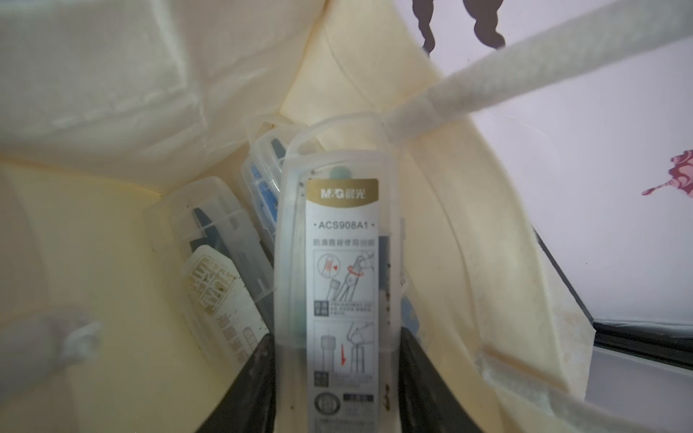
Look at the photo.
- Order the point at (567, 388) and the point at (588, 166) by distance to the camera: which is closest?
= point at (567, 388)
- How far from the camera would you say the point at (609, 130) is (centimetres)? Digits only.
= 27.8
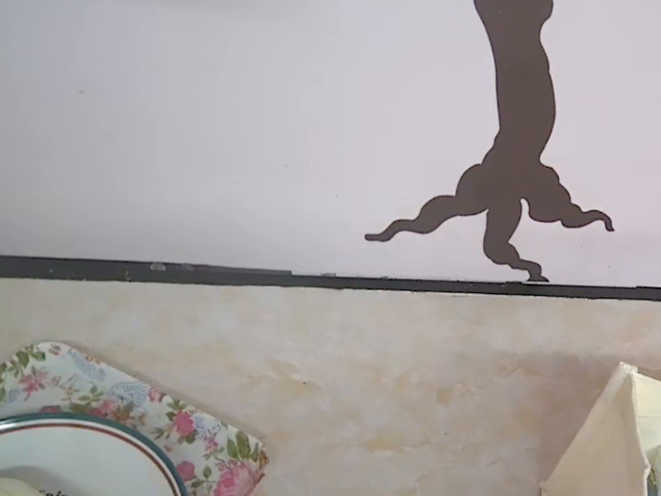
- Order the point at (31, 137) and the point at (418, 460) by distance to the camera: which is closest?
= point at (418, 460)
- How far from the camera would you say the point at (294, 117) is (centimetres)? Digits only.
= 54.8
